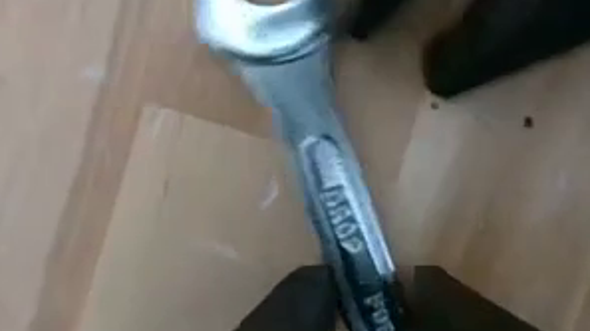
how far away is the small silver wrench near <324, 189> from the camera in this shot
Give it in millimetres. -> About 100 mm.
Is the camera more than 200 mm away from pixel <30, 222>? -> Nope.
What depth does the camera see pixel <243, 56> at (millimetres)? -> About 98 mm.
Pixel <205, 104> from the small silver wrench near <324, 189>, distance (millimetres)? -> About 23 mm.
